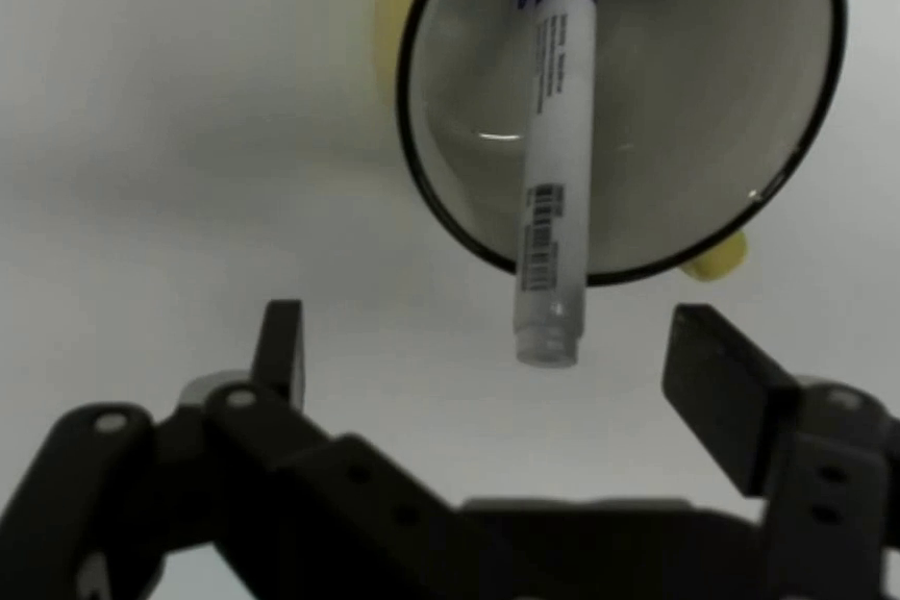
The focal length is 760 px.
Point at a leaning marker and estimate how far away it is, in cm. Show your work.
Pixel: (560, 128)
Edge pixels: (528, 127), (592, 129)
Size in pixels = sqrt((592 - 528)^2 + (129 - 127)^2) = 64 px
Physical size: about 1.4 cm
Depth = focal length * physical size / size in pixels = 760 * 1.4 / 64 = 16.6 cm
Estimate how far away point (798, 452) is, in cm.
9.8
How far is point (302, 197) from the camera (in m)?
0.258
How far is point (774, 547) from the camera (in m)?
0.079
